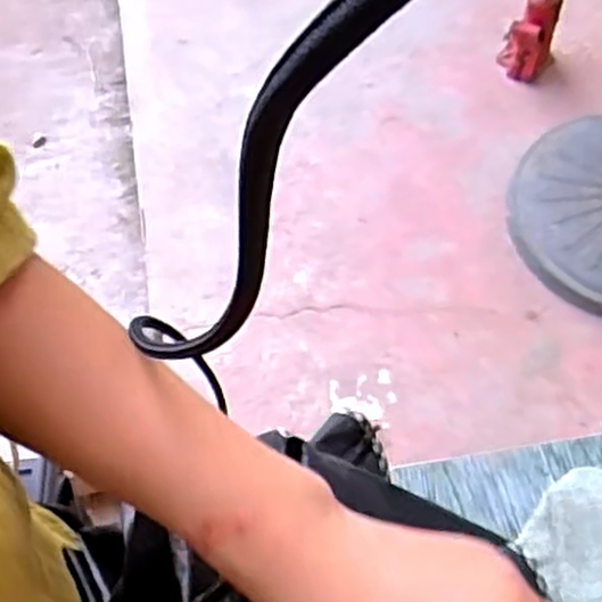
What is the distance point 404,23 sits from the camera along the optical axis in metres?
1.593

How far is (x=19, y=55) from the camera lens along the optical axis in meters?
1.666

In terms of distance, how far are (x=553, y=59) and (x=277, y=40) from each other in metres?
0.479

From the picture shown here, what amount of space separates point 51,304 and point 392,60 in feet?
4.452

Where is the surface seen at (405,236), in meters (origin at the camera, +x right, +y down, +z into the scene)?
(0.163, -0.100, 1.334)

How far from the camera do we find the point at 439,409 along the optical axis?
3.913 ft

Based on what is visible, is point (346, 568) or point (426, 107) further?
point (426, 107)

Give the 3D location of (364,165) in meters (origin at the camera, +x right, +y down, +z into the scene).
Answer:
(0.104, -0.219, 1.408)

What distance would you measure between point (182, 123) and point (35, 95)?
0.334 meters

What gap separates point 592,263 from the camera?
1.266m

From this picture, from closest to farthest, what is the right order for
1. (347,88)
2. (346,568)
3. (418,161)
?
1. (346,568)
2. (418,161)
3. (347,88)

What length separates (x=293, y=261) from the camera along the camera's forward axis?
1.334 meters

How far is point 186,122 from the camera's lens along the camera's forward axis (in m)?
1.464

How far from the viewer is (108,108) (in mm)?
1526

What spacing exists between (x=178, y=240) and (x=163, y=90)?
1.001ft

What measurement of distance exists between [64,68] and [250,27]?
0.365 metres

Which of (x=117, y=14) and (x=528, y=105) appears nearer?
(x=528, y=105)

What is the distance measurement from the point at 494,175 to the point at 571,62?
300 millimetres

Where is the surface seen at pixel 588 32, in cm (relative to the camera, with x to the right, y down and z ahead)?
(50.2, -46.6, 152.5)

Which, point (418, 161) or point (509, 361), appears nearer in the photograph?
point (509, 361)

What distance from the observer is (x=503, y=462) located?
60.6 centimetres

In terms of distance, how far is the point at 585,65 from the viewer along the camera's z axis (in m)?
1.499

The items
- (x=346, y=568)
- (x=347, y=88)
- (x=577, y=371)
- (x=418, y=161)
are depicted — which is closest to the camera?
(x=346, y=568)
